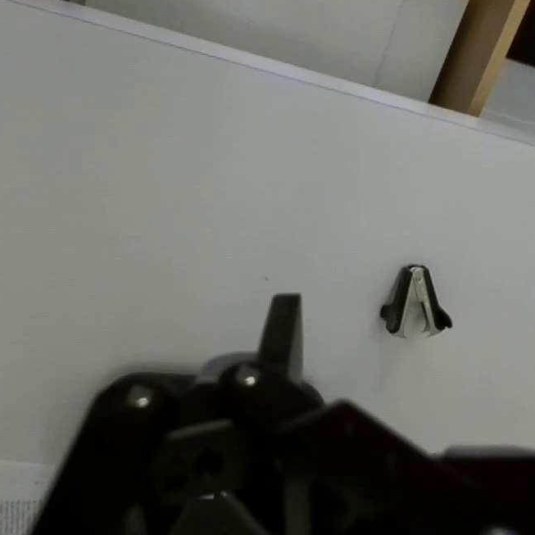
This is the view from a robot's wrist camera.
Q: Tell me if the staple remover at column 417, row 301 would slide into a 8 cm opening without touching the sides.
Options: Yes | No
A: Yes
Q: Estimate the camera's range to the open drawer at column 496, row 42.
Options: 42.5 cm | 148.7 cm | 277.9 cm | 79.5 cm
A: 42.5 cm
